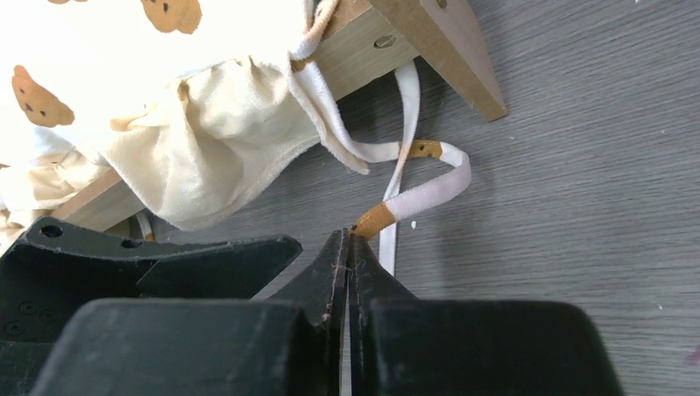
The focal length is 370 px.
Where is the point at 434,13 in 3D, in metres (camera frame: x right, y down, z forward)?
(0.031, -0.067, 0.133)

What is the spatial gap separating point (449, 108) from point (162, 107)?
173 millimetres

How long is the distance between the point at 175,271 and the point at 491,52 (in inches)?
8.78

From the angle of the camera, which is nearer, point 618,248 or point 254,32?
point 254,32

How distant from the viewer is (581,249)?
0.622 ft

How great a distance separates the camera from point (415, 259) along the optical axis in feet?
0.803

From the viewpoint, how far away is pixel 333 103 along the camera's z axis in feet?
0.544

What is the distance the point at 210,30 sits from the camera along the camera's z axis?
15.8cm

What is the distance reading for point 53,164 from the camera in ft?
0.964

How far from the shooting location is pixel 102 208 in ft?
0.955

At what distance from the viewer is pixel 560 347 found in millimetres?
32

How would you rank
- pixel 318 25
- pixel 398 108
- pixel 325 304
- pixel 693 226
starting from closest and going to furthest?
pixel 325 304 < pixel 318 25 < pixel 693 226 < pixel 398 108

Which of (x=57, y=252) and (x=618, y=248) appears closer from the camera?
(x=57, y=252)

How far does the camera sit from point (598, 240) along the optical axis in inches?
7.31

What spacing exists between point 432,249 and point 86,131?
0.769 ft

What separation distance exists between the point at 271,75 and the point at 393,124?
124 mm

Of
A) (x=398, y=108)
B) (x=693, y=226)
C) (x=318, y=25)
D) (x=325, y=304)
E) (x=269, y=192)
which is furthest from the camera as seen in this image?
(x=269, y=192)

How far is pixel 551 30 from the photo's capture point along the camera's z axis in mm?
213

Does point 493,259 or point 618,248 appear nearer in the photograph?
point 618,248

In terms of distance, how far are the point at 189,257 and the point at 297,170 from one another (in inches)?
6.23

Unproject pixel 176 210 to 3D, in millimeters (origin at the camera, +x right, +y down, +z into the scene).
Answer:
(-101, 7, 215)

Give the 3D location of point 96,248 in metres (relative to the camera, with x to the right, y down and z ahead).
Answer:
(-0.117, 0.023, 0.168)

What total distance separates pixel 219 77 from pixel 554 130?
0.180 m
